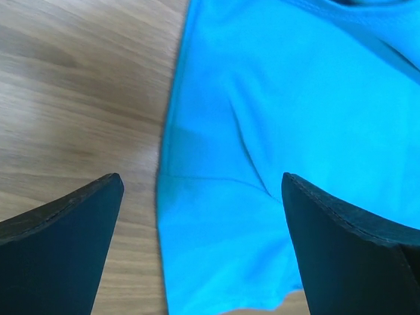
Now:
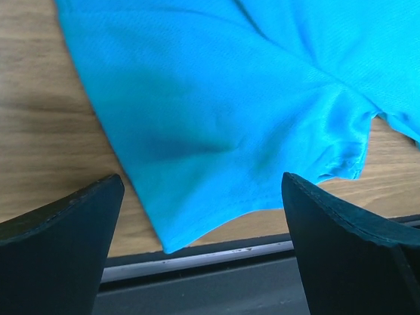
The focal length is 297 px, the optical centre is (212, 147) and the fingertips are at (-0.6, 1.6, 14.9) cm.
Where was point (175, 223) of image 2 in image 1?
[184, 308]
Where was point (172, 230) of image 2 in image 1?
[181, 314]
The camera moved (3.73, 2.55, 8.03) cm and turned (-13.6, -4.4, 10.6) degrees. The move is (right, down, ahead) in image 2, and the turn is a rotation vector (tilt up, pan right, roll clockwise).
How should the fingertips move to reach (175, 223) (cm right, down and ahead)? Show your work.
In image 1: (184, 308)
Lens distortion: small
Corrected for the turn = (184, 308) rotated by (13.6, 4.4, -10.6) degrees = (230, 226)
Disparity in x = 230 − 175 = 55 px
Pixels from centre = 230 − 212 = 18 px
Depth = (focal length × move right − pixels from centre × move ahead) / disparity = (297 × 3.73 − 18 × 8.03) / 55 = (1107.81 − 144.54) / 55 = 963.27 / 55 = 17.5 cm
Right of the camera = (x − centre x) × depth / focal length = (175 − 212) × 17.5 / 297 = -2.2 cm
Down from the camera = (y − centre y) × depth / focal length = (223 − 147) × 17.5 / 297 = 4.5 cm
From the fingertips = (right, down, depth) − fingertips = (-2.2, 4.5, 17.5) − (-0.6, 1.6, 14.9) = (-1.6, 2.9, 2.6) cm
Between the fingers? no
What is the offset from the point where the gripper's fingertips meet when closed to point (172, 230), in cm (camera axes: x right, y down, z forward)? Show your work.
In image 1: (181, 314)
Lens distortion: small
Corrected for the turn = (181, 314) rotated by (13.6, 4.4, -10.6) degrees = (228, 231)
Disparity in x = 228 − 172 = 56 px
Pixels from centre = 228 − 212 = 16 px
Depth = (focal length × move right − pixels from centre × move ahead) / disparity = (297 × 3.73 − 16 × 8.03) / 56 = (1107.81 − 128.48) / 56 = 979.33 / 56 = 17.5 cm
Right of the camera = (x − centre x) × depth / focal length = (172 − 212) × 17.5 / 297 = -2.4 cm
Down from the camera = (y − centre y) × depth / focal length = (230 − 147) × 17.5 / 297 = 4.9 cm
From the fingertips = (right, down, depth) − fingertips = (-2.4, 4.9, 17.5) − (-0.6, 1.6, 14.9) = (-1.8, 3.3, 2.6) cm
Between the fingers? no
